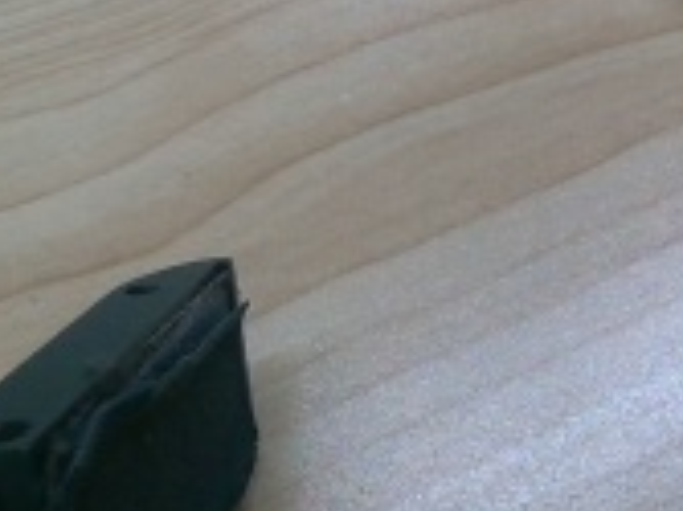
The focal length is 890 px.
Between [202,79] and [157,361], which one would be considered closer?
[157,361]

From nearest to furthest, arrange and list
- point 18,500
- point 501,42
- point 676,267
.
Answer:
point 18,500 → point 676,267 → point 501,42

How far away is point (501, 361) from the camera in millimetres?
105

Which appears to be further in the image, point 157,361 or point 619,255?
point 619,255

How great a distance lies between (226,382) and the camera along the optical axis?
9.0 cm

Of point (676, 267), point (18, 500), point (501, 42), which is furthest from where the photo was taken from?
point (501, 42)

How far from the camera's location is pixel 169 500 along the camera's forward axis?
0.08 m

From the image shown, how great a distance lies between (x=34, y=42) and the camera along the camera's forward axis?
5.58 inches

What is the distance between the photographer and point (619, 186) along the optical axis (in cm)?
11.3

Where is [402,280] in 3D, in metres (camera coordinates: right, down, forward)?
(0.008, 0.003, 0.112)

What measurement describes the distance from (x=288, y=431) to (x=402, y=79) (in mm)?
52

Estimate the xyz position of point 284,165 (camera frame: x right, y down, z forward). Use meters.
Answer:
(-0.007, -0.012, 0.124)

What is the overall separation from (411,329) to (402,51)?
0.04m

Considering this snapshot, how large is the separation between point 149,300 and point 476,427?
1.55 inches

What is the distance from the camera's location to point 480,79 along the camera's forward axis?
4.94 inches

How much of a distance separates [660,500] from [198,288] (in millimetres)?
54

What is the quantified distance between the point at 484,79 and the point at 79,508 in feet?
0.27

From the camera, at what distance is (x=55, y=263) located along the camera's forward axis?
0.401 ft

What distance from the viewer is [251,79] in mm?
132

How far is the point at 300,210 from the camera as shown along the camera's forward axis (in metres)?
0.12

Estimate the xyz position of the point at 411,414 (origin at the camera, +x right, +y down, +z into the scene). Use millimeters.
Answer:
(8, 19, 104)

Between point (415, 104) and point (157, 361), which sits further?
point (415, 104)

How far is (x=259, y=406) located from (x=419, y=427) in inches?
0.75
